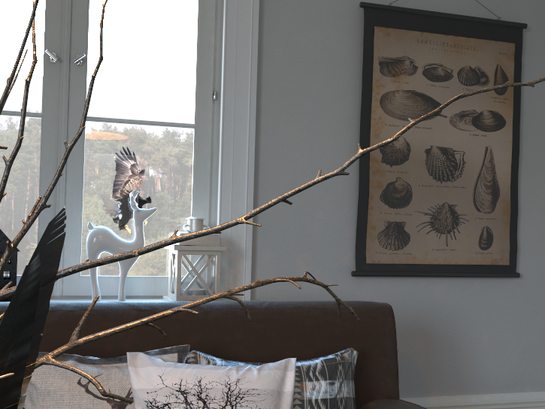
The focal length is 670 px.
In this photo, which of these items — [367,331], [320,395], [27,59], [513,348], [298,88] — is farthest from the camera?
[513,348]

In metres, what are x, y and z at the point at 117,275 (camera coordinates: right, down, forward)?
(-0.59, 0.27, 2.60)

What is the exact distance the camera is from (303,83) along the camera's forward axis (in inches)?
108

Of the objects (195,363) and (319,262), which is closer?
(195,363)

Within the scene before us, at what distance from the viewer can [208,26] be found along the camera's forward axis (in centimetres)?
270

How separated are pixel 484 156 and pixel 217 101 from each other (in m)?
1.18

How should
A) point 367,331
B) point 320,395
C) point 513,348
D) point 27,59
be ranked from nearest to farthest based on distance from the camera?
point 320,395 → point 367,331 → point 27,59 → point 513,348

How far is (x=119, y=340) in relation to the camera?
1947mm

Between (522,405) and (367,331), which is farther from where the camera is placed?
(522,405)

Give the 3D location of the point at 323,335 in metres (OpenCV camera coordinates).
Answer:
(0.16, 0.41, 2.09)

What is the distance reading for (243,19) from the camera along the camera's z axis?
267 cm

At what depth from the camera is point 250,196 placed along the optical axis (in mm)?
2635

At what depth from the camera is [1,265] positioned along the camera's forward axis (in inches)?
19.8

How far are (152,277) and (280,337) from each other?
0.76 m

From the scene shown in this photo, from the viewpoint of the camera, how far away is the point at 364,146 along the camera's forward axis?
9.02 ft

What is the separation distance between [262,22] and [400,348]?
1.47 metres

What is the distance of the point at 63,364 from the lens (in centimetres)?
58

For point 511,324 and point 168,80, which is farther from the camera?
point 511,324

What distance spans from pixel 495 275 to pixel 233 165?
124 cm

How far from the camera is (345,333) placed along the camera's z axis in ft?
6.90

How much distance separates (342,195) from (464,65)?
789mm

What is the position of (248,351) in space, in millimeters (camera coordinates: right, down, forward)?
(-73, 446, 2022)

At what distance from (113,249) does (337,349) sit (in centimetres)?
87
